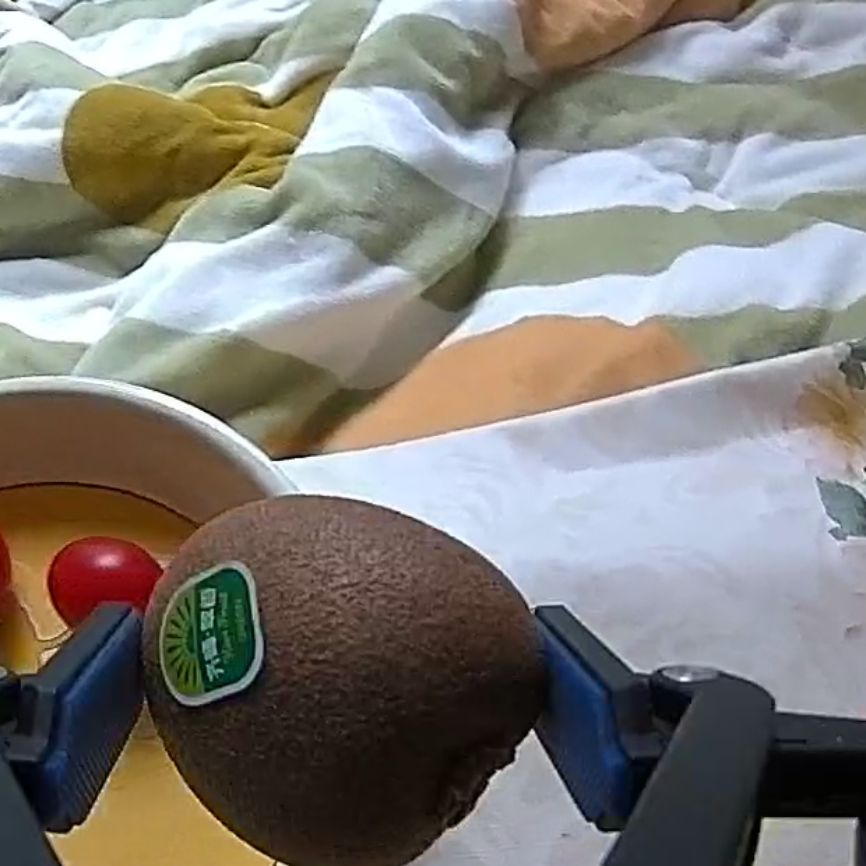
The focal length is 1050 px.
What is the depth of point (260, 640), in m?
0.12
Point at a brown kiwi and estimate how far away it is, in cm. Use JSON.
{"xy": [362, 694], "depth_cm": 11.2}
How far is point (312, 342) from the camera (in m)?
0.50
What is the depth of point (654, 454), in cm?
28.2
